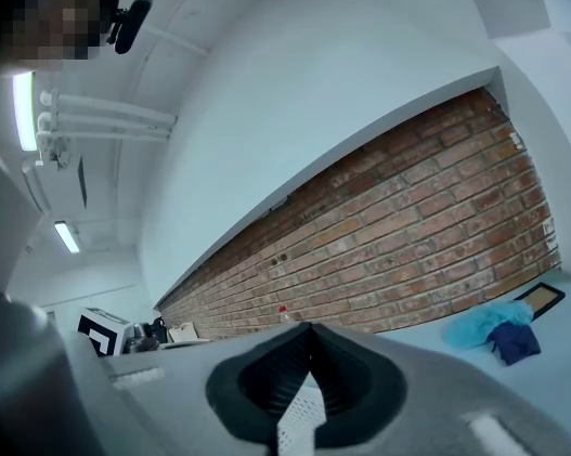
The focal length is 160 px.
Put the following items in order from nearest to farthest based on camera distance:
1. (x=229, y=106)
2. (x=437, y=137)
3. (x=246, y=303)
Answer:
(x=437, y=137) < (x=229, y=106) < (x=246, y=303)

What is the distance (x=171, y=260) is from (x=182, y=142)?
3.540ft

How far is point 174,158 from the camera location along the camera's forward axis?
129.6 cm

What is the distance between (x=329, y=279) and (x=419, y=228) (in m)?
0.390

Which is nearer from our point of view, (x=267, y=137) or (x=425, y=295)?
(x=425, y=295)

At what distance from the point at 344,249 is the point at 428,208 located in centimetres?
32.9

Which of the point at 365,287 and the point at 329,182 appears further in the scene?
the point at 329,182

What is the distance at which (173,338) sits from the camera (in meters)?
1.599

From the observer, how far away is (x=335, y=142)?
0.453 metres

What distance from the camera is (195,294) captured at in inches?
58.91

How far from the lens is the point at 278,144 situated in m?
0.582

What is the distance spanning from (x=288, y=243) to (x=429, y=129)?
2.323 feet

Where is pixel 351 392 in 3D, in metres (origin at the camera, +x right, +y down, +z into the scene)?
(0.029, 0.078, 0.052)

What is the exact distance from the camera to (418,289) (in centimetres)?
42.1

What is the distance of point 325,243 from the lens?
635 mm

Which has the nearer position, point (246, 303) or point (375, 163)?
point (375, 163)

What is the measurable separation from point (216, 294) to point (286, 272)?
78.2cm

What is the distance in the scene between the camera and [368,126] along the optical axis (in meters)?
0.396

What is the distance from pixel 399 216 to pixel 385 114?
31.7 centimetres

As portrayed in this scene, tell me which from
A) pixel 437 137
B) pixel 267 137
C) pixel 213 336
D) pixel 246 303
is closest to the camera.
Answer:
pixel 437 137

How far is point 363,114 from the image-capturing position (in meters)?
0.394

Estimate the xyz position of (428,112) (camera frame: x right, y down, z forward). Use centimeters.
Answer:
(46.1, -40.9, 37.0)

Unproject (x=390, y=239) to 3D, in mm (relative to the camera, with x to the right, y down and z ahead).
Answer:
(354, 36, 484)
